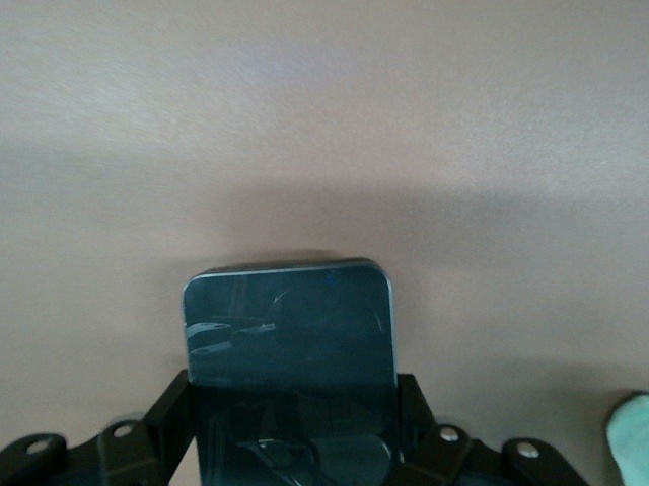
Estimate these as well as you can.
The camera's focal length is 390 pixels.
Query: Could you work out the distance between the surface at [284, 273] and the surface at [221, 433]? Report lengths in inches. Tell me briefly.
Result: Roughly 2.5 in.
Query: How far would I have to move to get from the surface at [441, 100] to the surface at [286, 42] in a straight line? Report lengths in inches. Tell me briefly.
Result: Estimated: 2.5 in.
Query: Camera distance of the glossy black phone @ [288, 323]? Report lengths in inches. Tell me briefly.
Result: The camera is 5.5 in from the glossy black phone @ [288, 323].
